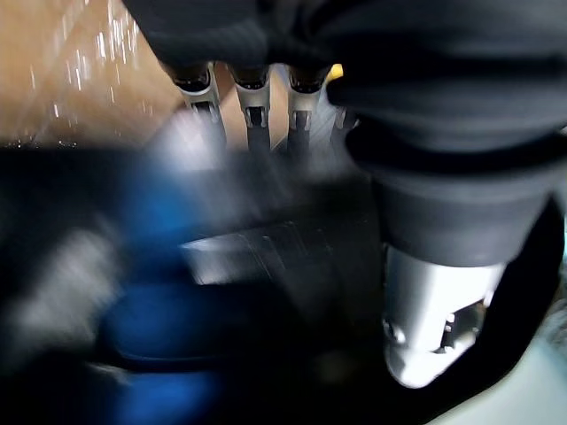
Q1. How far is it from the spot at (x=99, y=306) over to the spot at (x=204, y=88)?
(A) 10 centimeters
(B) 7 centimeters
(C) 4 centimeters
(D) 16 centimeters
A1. D

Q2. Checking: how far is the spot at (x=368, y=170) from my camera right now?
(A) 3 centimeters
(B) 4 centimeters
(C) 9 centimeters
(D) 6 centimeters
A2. D

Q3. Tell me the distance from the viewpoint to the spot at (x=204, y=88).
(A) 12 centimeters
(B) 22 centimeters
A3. A

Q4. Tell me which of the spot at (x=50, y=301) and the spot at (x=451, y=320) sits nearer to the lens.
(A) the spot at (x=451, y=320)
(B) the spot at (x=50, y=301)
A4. A

